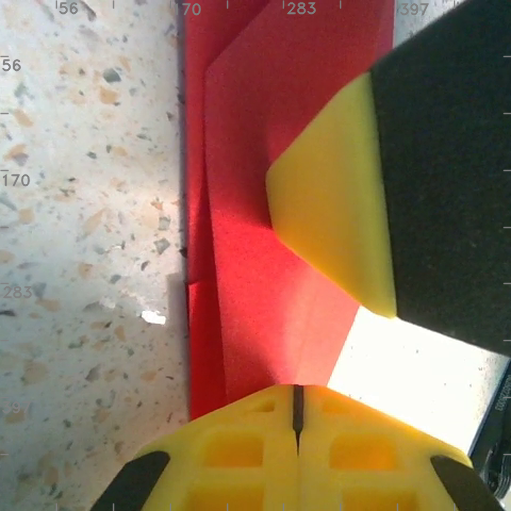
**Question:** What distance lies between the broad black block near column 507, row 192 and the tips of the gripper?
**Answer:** Approx. 0.064 metres

